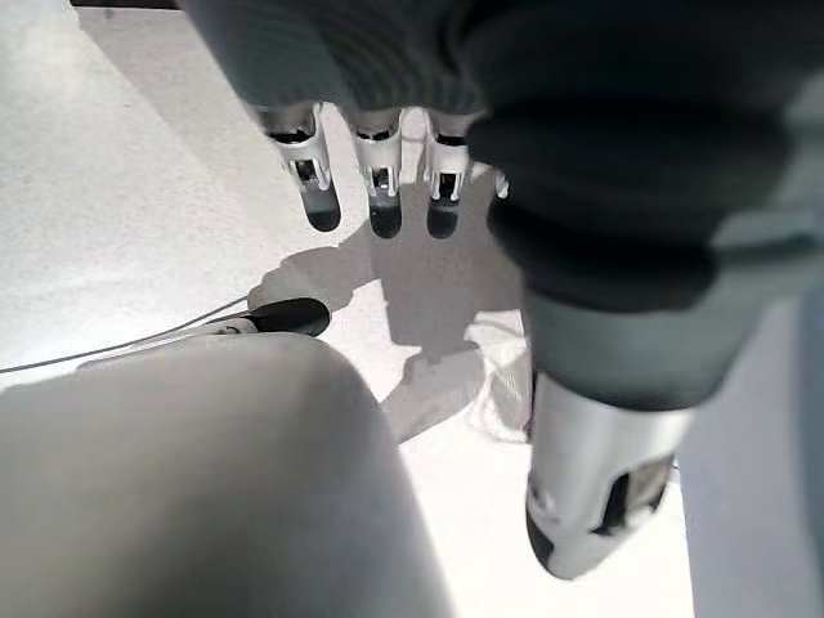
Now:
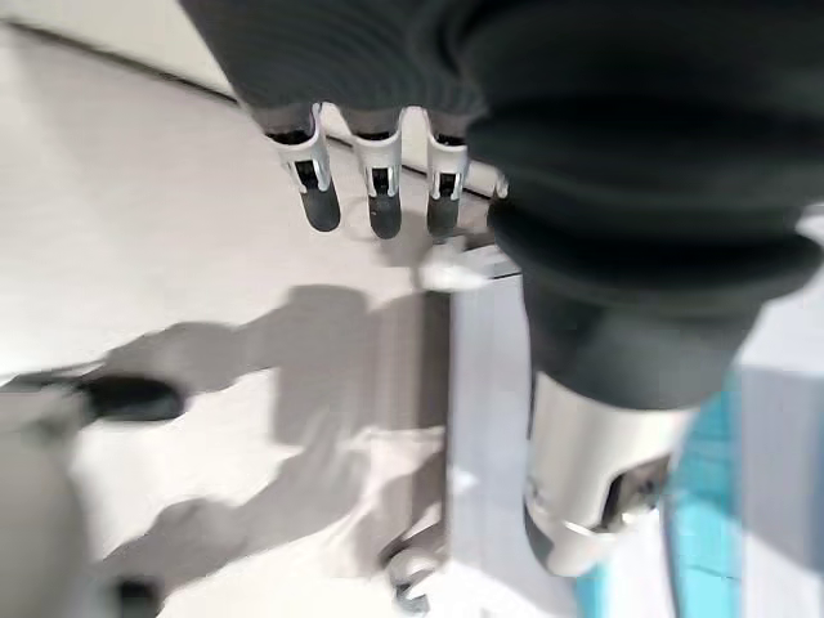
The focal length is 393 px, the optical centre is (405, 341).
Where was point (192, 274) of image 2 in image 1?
[297, 210]
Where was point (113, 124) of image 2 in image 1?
[185, 81]
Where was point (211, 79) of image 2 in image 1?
out of view
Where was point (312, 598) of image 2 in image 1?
[476, 468]
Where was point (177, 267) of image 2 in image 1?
[282, 207]
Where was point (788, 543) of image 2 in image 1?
out of view
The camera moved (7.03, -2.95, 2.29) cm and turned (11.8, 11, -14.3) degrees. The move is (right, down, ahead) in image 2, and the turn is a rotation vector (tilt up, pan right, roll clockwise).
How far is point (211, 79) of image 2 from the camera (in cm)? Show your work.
In image 1: out of view, so can't triangulate
Depth by eye: about 60.0 cm
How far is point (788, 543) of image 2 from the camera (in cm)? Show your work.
In image 1: out of view, so can't triangulate
Depth by eye: about 28.9 cm
